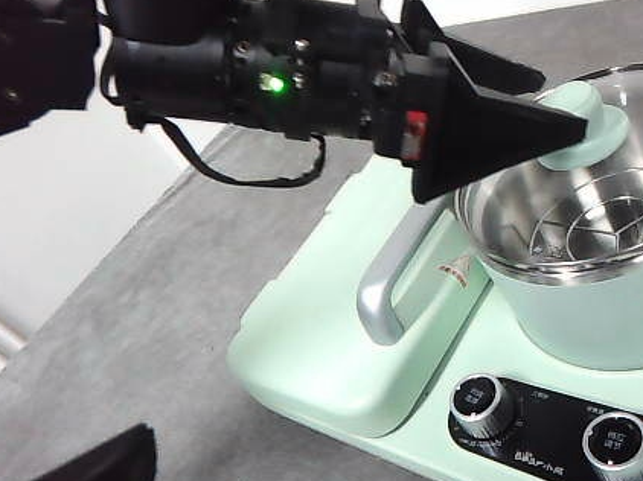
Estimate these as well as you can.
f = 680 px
Question: Which way would a fan aimed from the chrome handle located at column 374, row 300 at the knob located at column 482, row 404 push the air, left or right as seen by the camera?
Answer: Right.

Question: If you subtract the horizontal image position of the knob from that of the chrome handle, measured from the left edge, is the result positive?
Answer: No.

